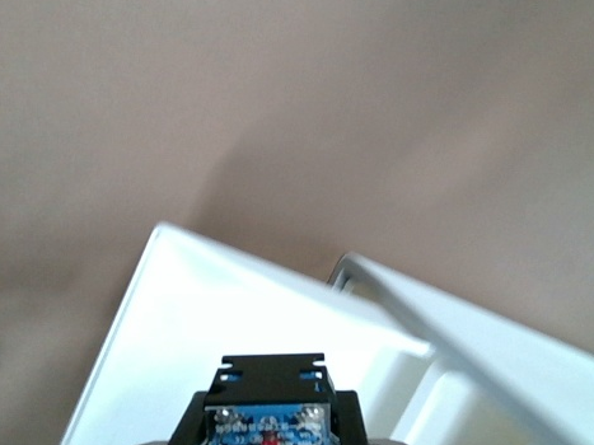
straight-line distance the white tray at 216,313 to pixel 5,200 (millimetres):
151
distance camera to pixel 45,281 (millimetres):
328
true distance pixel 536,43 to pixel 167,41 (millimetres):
273
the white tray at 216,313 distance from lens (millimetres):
294
